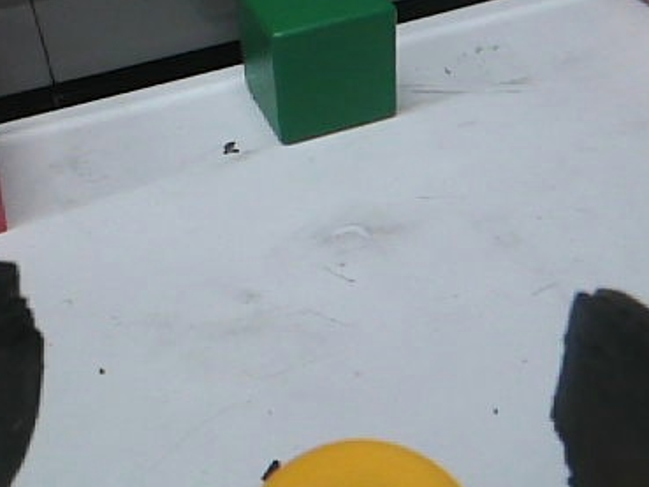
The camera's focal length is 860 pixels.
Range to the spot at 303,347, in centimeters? Approximately 25.7 centimeters
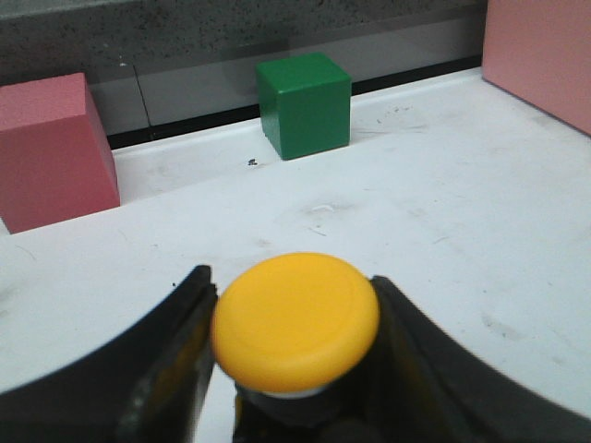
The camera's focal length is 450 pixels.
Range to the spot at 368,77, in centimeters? Approximately 36.7 centimeters
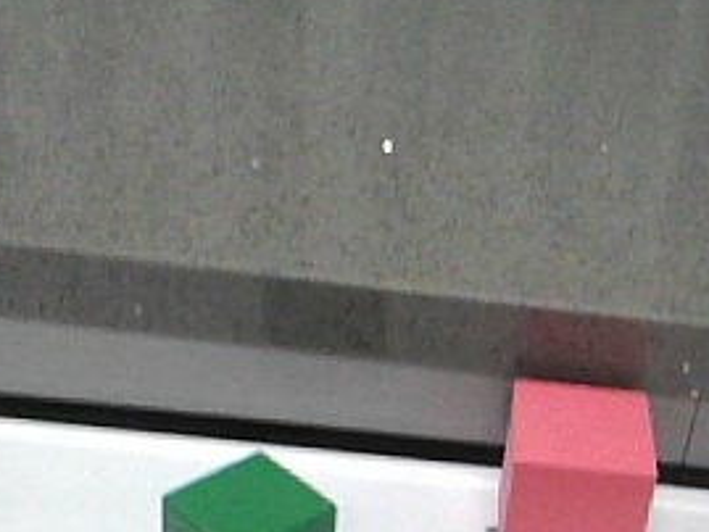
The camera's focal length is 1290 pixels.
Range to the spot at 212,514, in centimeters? Approximately 49.0 centimeters
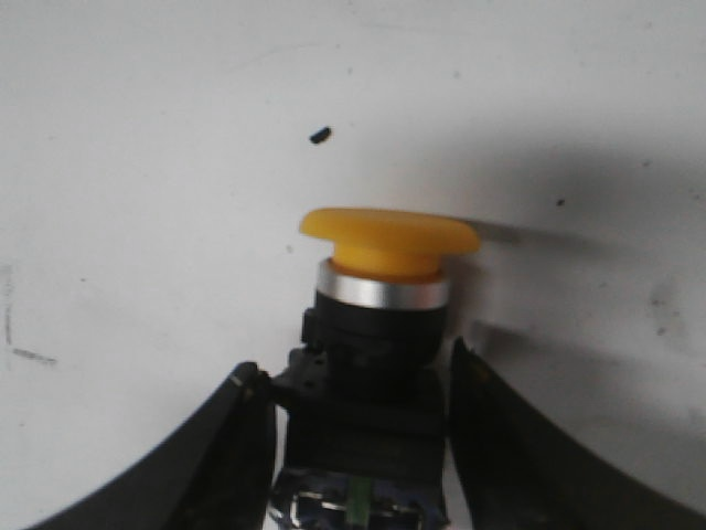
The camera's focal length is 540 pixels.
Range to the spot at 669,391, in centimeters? Approximately 12.4 centimeters
